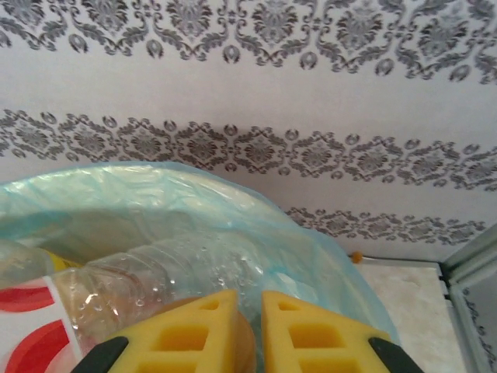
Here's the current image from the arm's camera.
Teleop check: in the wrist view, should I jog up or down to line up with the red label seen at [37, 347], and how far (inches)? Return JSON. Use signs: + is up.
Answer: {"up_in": -1.2}
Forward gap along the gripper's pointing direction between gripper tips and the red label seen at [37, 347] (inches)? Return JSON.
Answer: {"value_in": 0.3}
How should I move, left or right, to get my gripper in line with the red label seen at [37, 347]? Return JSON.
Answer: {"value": "left"}
